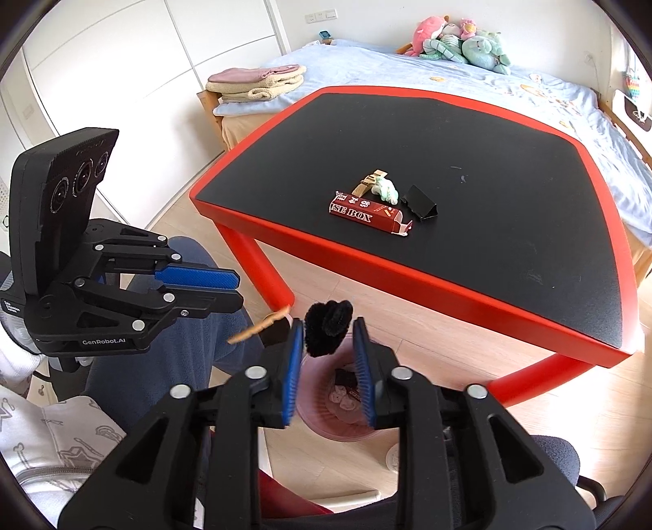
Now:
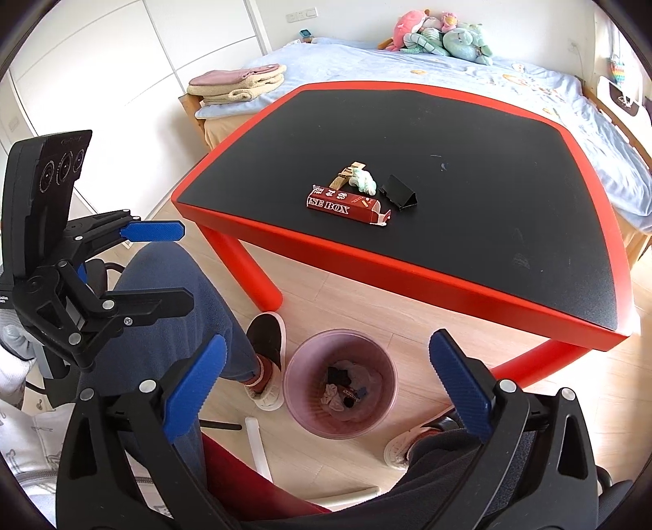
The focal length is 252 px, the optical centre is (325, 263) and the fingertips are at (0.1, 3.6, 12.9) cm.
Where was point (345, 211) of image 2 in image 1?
[367, 219]
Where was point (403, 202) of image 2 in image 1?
[424, 213]
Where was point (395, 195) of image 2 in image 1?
[416, 205]
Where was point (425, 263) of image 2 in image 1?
[439, 273]
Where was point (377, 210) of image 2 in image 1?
[399, 220]
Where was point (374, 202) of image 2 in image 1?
[397, 212]
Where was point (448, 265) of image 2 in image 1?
[462, 277]
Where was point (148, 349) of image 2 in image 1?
[164, 348]
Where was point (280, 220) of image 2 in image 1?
[299, 224]
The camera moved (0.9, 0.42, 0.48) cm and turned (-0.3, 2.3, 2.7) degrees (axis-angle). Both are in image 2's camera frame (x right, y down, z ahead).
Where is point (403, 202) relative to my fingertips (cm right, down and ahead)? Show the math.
Match in image 1: (424, 213)
Lens distortion: small
With the camera's turn undone = (424, 213) rotated by (0.3, -2.3, -2.7) degrees = (410, 208)
Parallax in x = 410 − 403 = 7 px, too small to triangulate
Depth by eye ≈ 24.3 cm
Right of the camera ≈ 7.9 cm
Down from the camera ≈ -6.2 cm
Offset = (right, down, depth) − fingertips = (7.9, -6.2, 24.3) − (0.1, 3.6, 12.9) = (7.8, -9.8, 11.4) cm
Would closing now pinch that exact spot? no
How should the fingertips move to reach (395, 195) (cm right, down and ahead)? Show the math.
Match in image 1: (416, 205)
Lens distortion: small
With the camera's turn undone = (416, 205) rotated by (0.3, -2.3, -2.7) degrees = (402, 200)
Parallax in x = 402 − 395 = 7 px, too small to triangulate
Depth by eye ≈ 25.2 cm
Right of the camera ≈ 7.3 cm
Down from the camera ≈ -7.2 cm
Offset = (right, down, depth) − fingertips = (7.3, -7.2, 25.2) − (0.1, 3.6, 12.9) = (7.2, -10.8, 12.3) cm
Would closing now pinch that exact spot? no
